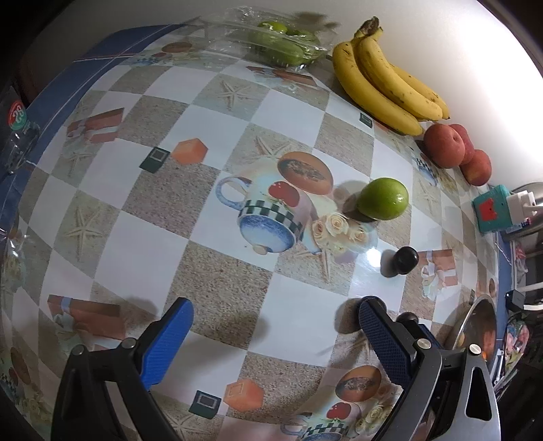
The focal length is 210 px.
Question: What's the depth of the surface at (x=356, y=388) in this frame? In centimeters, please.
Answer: approximately 14.5 cm

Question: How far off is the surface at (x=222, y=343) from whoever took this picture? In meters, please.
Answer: approximately 0.133 m

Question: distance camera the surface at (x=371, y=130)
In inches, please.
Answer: approximately 8.5 in

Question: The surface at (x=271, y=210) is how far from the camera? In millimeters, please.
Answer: approximately 163 mm

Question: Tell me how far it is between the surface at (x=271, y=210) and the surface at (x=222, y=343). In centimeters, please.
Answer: approximately 10.7 cm

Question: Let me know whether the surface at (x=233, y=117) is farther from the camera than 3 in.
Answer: yes

